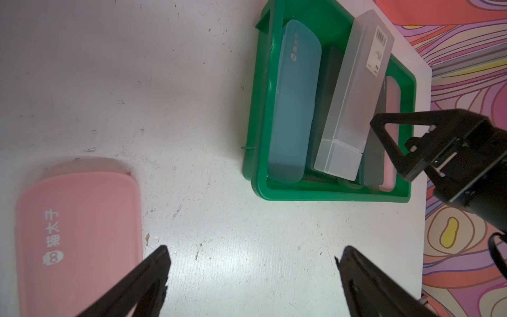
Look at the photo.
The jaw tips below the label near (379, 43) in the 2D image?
Yes.

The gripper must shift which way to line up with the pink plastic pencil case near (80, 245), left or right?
Left, no doubt.

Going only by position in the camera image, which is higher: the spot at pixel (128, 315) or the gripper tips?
The gripper tips are higher in the camera image.

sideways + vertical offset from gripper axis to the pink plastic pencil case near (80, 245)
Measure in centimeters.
It's 13.8 cm to the left and 3.5 cm down in the gripper's frame.

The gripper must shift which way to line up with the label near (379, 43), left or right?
Right, no doubt.

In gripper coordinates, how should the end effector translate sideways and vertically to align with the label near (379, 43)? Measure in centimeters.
Aligning the claw with the label near (379, 43) in the gripper's frame takes 18.5 cm to the right and 10.9 cm up.

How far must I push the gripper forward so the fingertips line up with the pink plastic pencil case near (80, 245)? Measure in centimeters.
3.3 cm in the pointing direction.

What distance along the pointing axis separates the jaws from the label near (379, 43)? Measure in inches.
Roughly 9.5 in.

